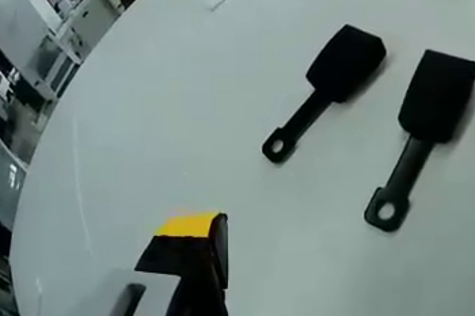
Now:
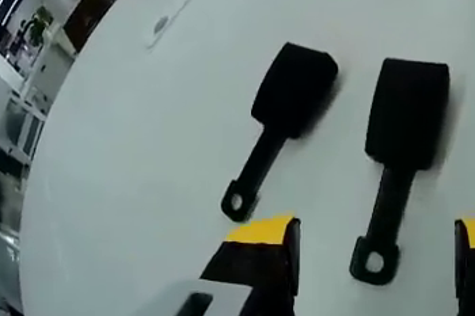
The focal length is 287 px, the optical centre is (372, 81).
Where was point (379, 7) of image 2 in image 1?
[427, 9]
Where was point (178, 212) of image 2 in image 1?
[217, 151]
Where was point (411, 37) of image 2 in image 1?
[451, 38]
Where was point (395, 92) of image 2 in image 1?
[430, 78]
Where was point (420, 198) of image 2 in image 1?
[435, 165]
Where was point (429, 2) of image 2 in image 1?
[470, 11]
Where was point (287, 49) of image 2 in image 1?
[345, 30]
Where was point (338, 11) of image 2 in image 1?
[392, 7]
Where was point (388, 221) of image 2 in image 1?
[405, 179]
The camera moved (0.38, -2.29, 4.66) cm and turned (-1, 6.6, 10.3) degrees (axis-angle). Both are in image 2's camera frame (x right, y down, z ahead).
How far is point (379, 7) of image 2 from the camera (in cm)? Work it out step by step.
Same point in image 1: (427, 9)
Lens distortion: small
Corrected for the turn = (427, 9) rotated by (1, -6.6, -10.3) degrees = (380, -1)
Parallax in y = -1 - 7 = -8 px, too small to triangulate
Depth ≈ 28.9 cm
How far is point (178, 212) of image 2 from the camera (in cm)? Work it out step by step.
Same point in image 1: (217, 151)
Lens distortion: too large to triangulate
Depth ≈ 21.0 cm
